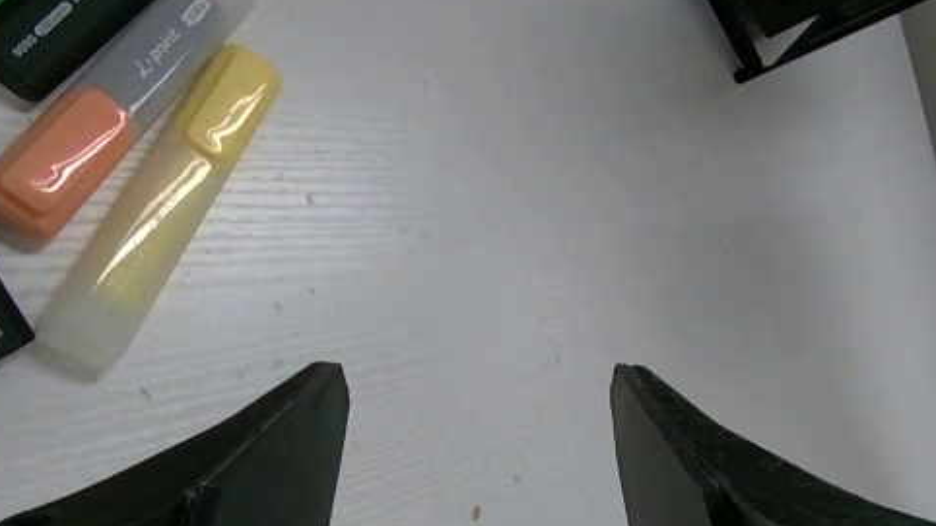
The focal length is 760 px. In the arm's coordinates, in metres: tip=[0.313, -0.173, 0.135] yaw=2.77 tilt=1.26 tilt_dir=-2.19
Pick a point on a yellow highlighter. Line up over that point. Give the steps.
Yellow highlighter: at (94, 319)
Going straight down, the gripper lands at: (244, 435)
Gap right in the picture: about -0.050 m
Gap up in the picture: about 0.029 m
Picture right, in the arm's axes = (cos(yaw), sin(yaw)) = (cos(2.77), sin(2.77)) = (-0.932, 0.363)
Picture up, in the arm's axes = (-sin(yaw), cos(yaw)) = (-0.363, -0.932)
Move = gap right * picture right + gap up * picture up = -0.050 * (-0.932, 0.363) + 0.029 * (-0.363, -0.932) = (0.036, -0.045) m
New position = tip + move = (0.313, -0.173) + (0.036, -0.045) = (0.349, -0.218) m
Distance to move = sqrt(0.036^2 + (-0.045)^2) = 0.058 m
Already lined up (within 0.02 m)? 0.058 >= 0.02, so no
